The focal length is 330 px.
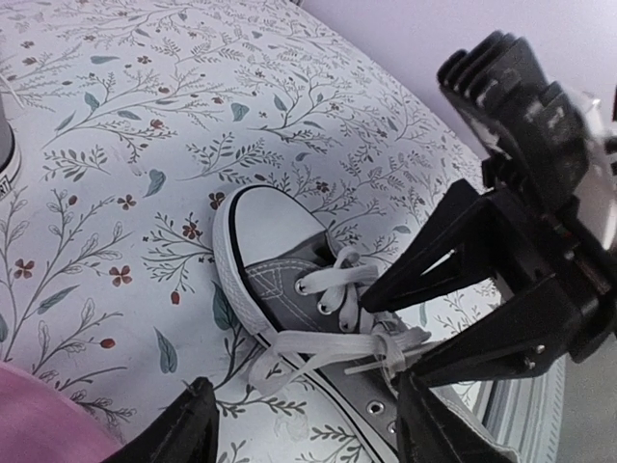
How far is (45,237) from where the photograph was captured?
15.8 cm

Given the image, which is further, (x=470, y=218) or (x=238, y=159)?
(x=238, y=159)

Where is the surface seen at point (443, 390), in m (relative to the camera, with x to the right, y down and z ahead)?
(0.082, 0.097, 0.167)

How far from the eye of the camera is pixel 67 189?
0.595 feet

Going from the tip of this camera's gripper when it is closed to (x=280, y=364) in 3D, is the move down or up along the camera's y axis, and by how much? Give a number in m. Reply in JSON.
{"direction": "down", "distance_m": 0.022}

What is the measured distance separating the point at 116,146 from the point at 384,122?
1.187 feet

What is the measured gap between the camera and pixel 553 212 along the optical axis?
11.2 cm

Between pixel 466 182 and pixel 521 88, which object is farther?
pixel 466 182

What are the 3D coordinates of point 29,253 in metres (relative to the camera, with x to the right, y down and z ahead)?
(-0.164, 0.016, 0.147)

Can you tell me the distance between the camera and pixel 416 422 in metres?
0.074

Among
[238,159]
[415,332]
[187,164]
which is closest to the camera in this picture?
[415,332]

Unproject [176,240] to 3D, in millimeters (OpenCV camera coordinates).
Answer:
(-84, 9, 203)

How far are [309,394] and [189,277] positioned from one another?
104 mm

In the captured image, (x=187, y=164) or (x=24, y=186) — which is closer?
(x=24, y=186)

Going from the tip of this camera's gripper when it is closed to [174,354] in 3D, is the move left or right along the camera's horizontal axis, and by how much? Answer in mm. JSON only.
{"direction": "left", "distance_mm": 73}

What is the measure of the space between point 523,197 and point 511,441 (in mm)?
262

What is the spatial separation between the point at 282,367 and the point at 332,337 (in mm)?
41

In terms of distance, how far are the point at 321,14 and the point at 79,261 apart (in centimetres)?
76.8

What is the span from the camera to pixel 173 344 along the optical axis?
0.166 m

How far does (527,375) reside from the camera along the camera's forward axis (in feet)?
0.393

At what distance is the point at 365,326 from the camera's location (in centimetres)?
16.8

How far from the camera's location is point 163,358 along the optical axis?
0.159m

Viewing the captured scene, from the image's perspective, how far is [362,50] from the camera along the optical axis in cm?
67.2

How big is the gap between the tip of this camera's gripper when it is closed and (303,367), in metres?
0.061

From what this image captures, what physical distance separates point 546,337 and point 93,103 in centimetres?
33.5

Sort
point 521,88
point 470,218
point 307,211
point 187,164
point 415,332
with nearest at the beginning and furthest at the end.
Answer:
1. point 521,88
2. point 470,218
3. point 415,332
4. point 307,211
5. point 187,164

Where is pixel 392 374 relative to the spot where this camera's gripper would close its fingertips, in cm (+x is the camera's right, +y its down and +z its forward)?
(4.2, 2.0, 5.1)
